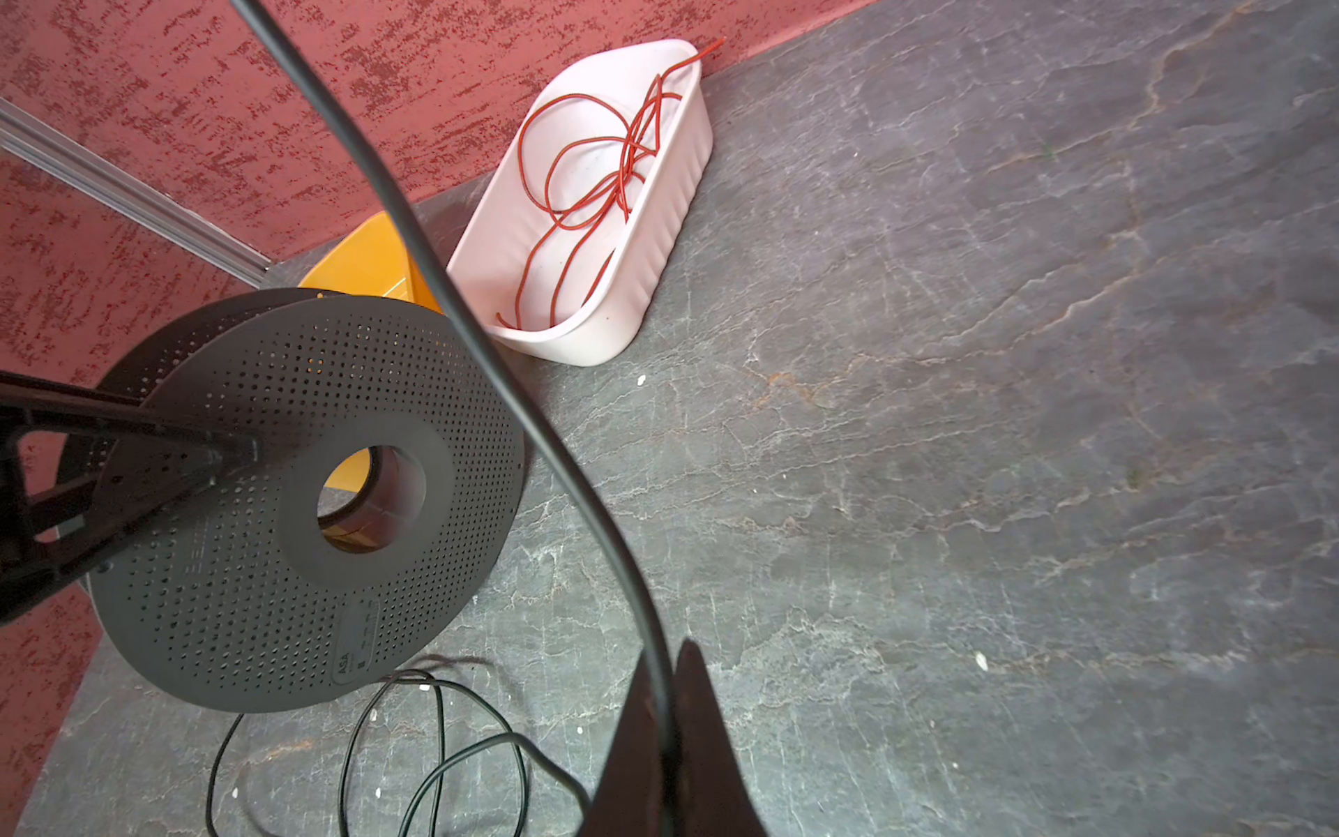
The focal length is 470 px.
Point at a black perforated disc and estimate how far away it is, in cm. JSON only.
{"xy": [258, 620], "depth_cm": 22.6}
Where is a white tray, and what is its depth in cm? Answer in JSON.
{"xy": [597, 326], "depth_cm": 30.5}
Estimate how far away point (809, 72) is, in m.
0.373
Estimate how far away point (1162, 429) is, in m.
0.204
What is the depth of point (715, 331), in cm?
32.2
